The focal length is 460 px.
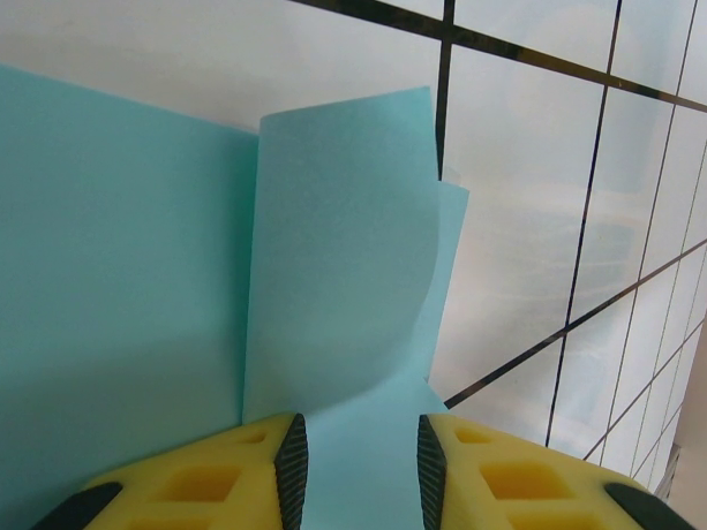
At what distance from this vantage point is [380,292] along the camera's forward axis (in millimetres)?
117

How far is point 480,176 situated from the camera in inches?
4.81

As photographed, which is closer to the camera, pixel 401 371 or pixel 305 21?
pixel 305 21

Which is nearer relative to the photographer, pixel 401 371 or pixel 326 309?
pixel 326 309

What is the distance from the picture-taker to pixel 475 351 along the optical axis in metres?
0.142

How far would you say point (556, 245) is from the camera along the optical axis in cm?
16.7

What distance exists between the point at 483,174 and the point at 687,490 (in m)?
0.707

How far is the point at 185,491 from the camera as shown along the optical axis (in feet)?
0.227

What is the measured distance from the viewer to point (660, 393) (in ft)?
1.296

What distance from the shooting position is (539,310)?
169 mm

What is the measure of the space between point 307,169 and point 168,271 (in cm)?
3.6

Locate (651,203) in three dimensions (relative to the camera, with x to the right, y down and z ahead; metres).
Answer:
(0.159, -0.033, 0.242)

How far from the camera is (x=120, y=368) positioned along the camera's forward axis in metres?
0.067

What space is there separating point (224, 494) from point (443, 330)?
0.242 ft

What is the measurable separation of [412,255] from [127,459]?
0.263 ft

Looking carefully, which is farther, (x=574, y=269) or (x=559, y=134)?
(x=574, y=269)

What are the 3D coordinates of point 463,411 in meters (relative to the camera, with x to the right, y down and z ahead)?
(0.035, 0.047, 0.145)
